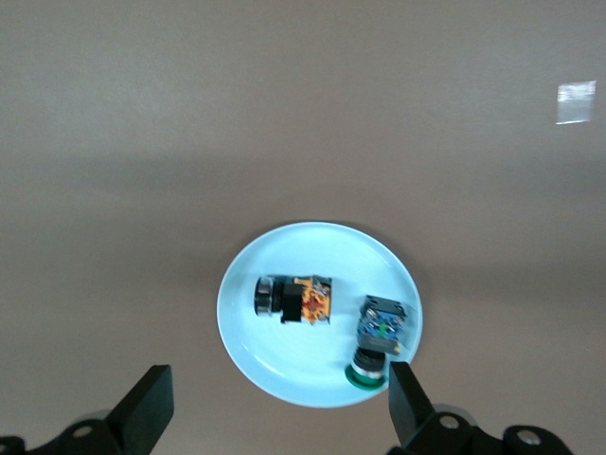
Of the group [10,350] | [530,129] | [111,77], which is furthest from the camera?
[10,350]

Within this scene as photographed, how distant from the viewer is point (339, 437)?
0.385 meters

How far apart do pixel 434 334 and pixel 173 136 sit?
29.7 centimetres

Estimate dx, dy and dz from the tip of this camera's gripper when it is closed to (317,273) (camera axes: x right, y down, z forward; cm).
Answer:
(2.1, -2.4, 17.2)

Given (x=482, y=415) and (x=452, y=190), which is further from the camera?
(x=482, y=415)

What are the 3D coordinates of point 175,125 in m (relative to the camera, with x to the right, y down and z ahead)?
(-0.113, -0.092, 0.318)

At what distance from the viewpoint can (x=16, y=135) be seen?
33.5cm

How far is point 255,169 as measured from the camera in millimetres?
320

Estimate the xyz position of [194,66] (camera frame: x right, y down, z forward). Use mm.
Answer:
(-93, -137, 303)

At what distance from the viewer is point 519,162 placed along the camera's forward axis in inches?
11.64

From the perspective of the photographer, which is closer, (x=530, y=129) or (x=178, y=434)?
(x=530, y=129)

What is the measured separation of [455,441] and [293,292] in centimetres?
22.4

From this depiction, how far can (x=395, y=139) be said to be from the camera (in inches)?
11.87

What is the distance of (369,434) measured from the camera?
0.380 m

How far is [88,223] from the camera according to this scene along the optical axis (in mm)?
351

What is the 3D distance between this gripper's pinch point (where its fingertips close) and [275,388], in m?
0.215

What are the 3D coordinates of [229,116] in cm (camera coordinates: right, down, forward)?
(-6.5, -9.8, 31.0)

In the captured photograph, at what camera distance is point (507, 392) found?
1.150ft

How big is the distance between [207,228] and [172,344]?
0.435ft

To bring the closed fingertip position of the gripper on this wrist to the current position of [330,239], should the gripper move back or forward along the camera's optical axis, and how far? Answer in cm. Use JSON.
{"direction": "forward", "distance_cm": 16.0}

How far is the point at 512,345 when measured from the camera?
1.107 ft

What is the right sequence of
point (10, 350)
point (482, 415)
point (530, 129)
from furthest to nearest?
point (10, 350) → point (482, 415) → point (530, 129)

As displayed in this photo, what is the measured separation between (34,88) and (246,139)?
196 mm

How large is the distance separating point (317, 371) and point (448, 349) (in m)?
0.127

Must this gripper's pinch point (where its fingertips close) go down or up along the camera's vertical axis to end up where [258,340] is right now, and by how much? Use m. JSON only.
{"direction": "down", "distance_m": 0.044}

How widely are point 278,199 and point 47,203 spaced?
0.741 ft

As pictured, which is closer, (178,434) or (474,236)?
(474,236)
